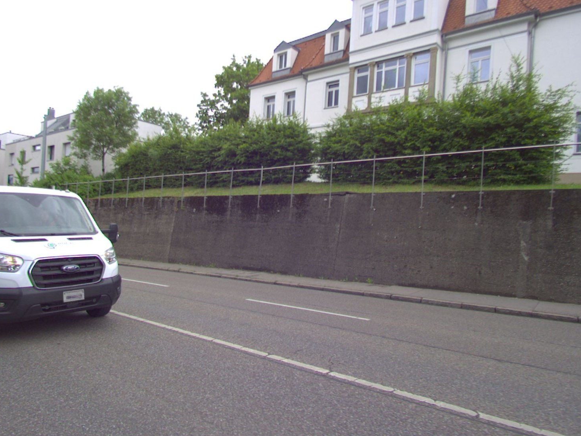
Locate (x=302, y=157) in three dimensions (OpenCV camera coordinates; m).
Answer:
(0.51, -2.67, 18.03)

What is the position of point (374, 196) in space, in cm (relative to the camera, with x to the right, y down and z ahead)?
(257, -64, 1246)

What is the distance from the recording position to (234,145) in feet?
64.8

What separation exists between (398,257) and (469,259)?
1830 mm

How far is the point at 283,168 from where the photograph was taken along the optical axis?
17809 millimetres

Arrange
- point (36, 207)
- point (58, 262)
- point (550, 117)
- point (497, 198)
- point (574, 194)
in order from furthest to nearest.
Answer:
point (550, 117), point (497, 198), point (574, 194), point (36, 207), point (58, 262)

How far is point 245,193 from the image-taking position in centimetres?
1764

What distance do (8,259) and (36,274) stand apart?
487 mm

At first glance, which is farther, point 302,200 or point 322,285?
point 302,200

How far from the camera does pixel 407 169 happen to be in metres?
14.5

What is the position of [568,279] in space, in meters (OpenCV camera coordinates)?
(6.14, 1.32, 9.36)

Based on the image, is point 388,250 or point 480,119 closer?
point 388,250

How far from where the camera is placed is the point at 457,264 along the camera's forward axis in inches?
424

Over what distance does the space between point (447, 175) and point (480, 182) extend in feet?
3.33

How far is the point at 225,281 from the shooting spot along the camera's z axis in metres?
12.9

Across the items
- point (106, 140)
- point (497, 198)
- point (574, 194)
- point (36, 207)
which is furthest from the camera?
point (106, 140)

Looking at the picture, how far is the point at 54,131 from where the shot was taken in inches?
1554

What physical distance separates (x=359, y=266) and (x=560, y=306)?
5.01 m

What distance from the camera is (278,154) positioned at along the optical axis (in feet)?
58.5

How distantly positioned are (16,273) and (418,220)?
31.9 ft

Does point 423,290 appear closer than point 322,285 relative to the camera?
Yes

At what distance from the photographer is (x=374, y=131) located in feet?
51.2

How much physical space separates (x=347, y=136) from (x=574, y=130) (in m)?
7.11
